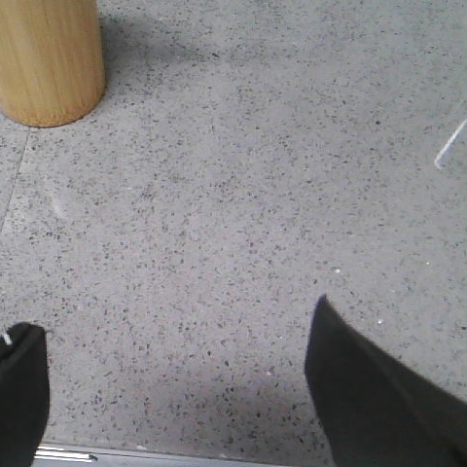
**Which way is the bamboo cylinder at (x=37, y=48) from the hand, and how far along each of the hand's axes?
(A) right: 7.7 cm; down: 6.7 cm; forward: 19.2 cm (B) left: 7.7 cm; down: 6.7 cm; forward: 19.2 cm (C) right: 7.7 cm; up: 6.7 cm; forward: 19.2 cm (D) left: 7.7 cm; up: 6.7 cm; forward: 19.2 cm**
D

